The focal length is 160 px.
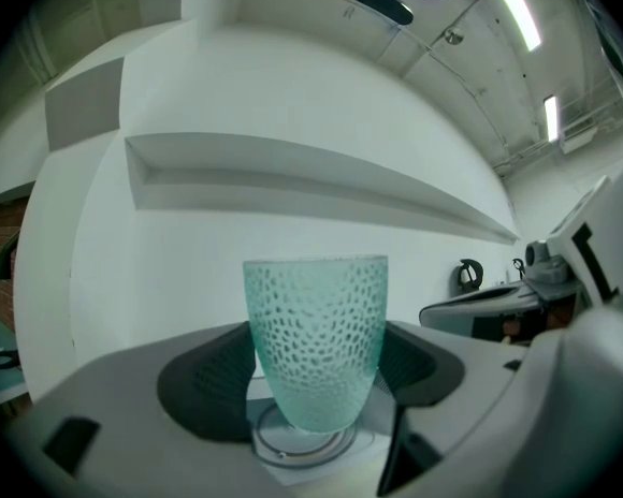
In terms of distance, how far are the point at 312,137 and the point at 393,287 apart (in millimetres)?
604

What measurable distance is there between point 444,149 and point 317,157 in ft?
3.38

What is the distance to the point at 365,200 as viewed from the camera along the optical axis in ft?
2.10

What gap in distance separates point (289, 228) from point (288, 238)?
0.04 m

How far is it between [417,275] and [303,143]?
27.70 inches

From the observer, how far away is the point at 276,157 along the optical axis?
0.44 m

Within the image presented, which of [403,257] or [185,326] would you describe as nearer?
[185,326]

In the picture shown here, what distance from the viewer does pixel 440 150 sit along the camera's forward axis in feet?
2.49

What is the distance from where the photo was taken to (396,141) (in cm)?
56.5

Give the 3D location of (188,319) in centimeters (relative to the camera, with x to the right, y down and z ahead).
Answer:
(-32.4, 18.7, 35.5)

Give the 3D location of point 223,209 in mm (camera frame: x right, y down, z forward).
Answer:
(-262, -115, 446)

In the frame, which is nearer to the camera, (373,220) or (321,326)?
(321,326)

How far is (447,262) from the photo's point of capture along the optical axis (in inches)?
30.41

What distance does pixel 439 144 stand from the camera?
2.589 feet

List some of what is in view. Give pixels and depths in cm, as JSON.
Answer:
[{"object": "long white shelf", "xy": [300, 178], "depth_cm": 55.5}, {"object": "cup", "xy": [317, 338], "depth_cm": 5.6}]

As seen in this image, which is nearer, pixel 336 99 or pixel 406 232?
pixel 336 99

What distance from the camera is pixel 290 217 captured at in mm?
512

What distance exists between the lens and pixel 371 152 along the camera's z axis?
1.574 feet
